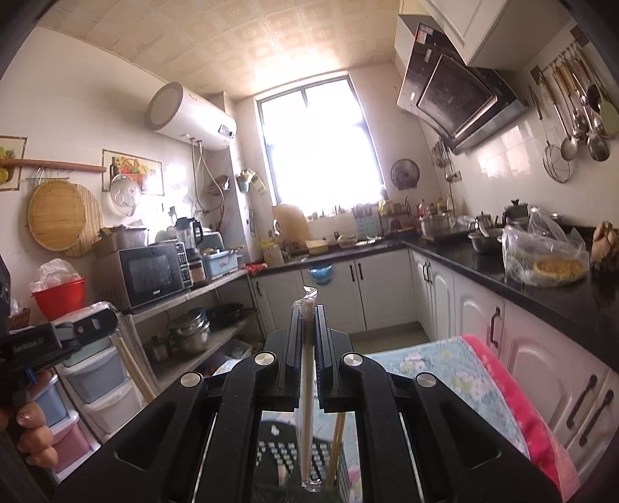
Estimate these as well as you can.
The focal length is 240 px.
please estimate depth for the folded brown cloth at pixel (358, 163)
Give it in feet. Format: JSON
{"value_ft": null}
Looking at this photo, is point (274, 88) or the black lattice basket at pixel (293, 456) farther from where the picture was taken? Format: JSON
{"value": "point (274, 88)"}
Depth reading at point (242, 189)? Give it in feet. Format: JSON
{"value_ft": 7.2}
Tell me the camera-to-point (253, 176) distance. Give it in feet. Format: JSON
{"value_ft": 7.5}
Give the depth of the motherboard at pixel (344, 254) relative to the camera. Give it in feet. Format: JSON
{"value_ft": null}
